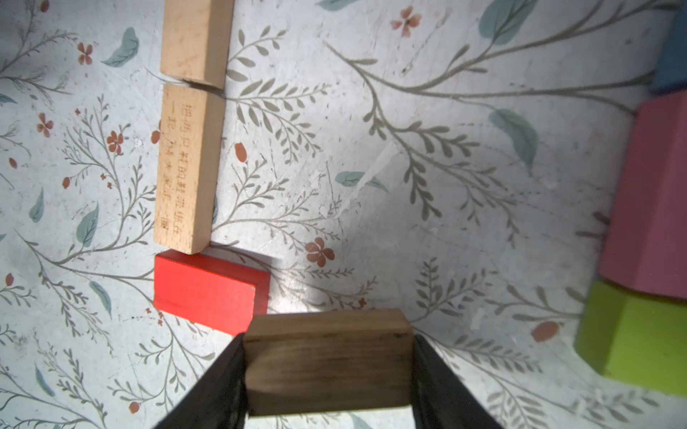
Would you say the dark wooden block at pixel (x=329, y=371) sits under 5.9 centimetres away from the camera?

nope

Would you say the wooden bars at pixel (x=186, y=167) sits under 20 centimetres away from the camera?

yep

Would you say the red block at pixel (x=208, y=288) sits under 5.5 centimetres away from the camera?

nope

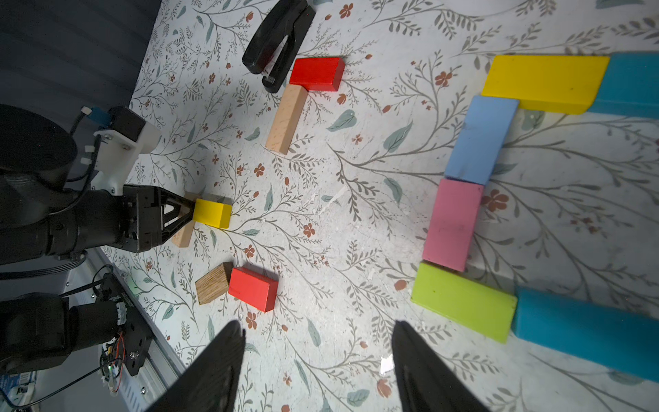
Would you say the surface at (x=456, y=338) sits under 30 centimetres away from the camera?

yep

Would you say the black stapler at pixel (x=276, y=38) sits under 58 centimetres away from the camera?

yep

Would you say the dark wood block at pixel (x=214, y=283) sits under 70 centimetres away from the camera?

yep

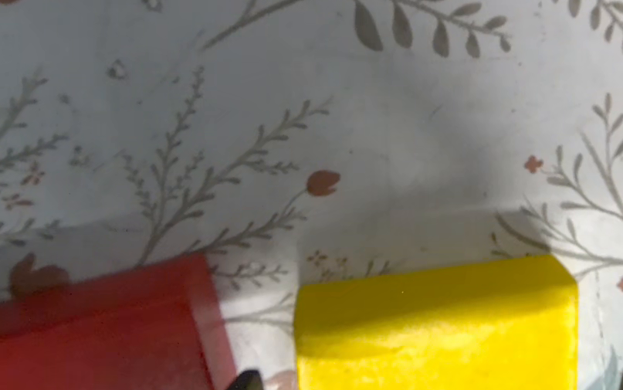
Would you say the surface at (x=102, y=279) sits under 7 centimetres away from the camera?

nope

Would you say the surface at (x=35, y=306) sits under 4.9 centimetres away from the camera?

nope

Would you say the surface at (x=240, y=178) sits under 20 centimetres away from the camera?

yep

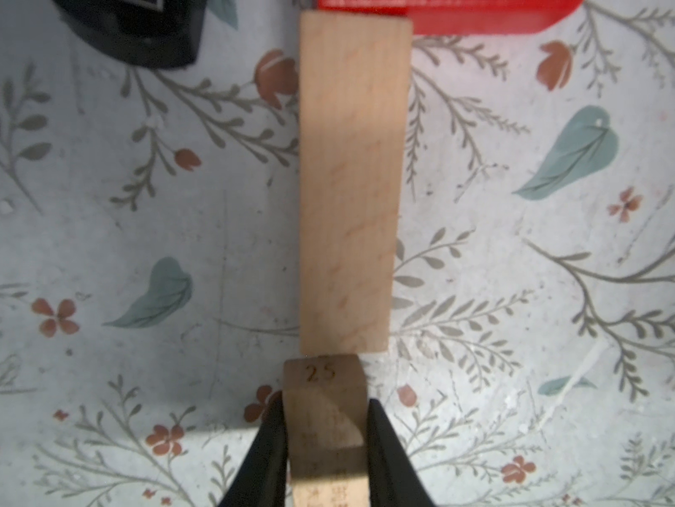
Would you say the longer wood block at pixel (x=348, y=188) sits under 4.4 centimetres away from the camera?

nope

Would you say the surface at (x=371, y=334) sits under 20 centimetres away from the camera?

yep

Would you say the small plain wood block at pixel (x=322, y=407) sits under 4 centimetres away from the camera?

nope

